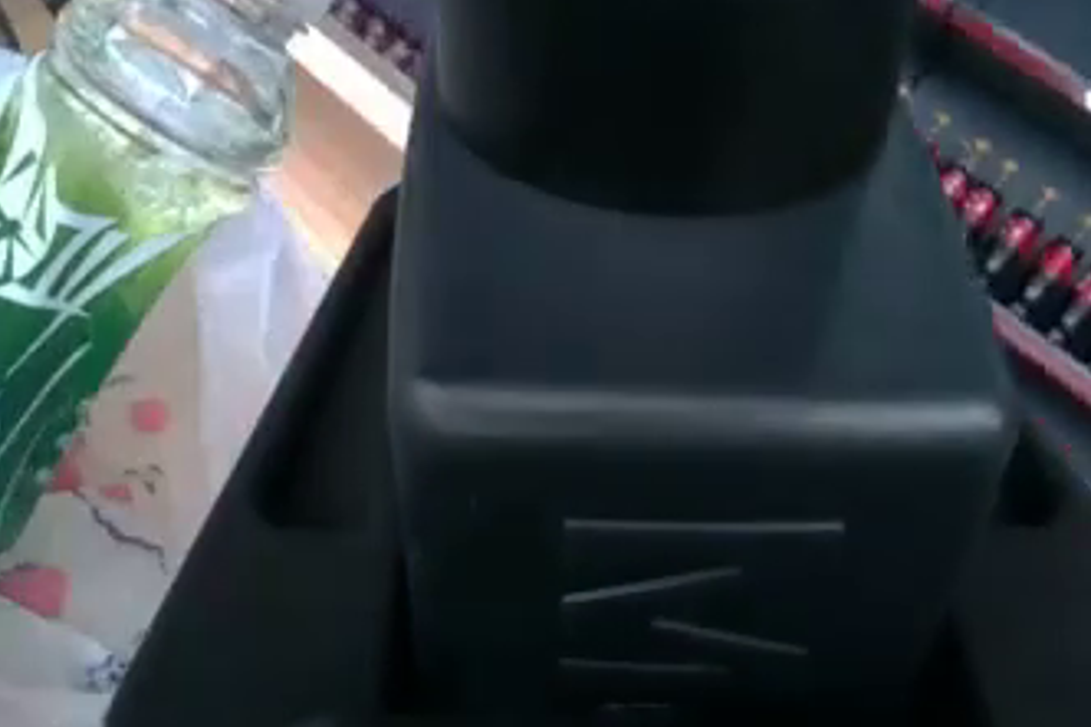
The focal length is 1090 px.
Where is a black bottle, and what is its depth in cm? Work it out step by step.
Pixel: (1046, 294)
Opposite edges: (1029, 320), (1073, 247)
Span in pixels = √((1073 − 1029)² + (320 − 247)²) = 85 px
Real span ≈ 14.3 cm
Distance = focal length × real span / span in pixels = 1090 × 14.3 / 85 = 183.4 cm
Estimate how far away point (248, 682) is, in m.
0.069
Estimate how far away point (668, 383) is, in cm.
6.3
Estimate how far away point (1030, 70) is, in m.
1.816
